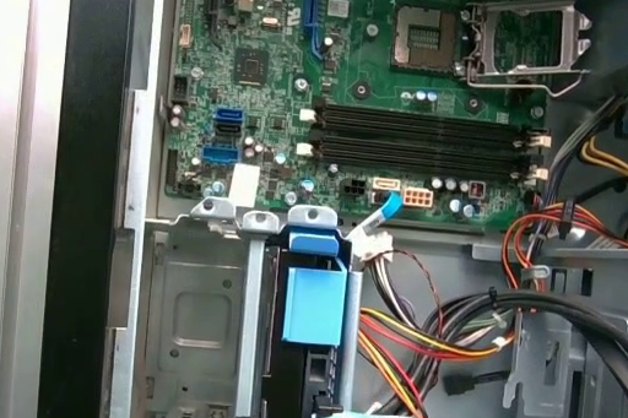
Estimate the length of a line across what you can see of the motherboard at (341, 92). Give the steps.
Real size ≈ 24.4 cm
Endpoints: (168, 92), (547, 92)
Size in the image = 547 - 168 = 379 px
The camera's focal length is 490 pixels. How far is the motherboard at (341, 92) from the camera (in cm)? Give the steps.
Distance from the camera = focal length · real size / size in the image = 490 · 24.4 / 379 = 31.5 cm
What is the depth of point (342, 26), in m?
0.308
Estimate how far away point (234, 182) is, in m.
0.246
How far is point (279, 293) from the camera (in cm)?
17.1
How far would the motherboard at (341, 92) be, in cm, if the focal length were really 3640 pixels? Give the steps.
Distance from the camera = focal length · real size / size in the image = 3640 · 24.4 / 379 = 234.3 cm
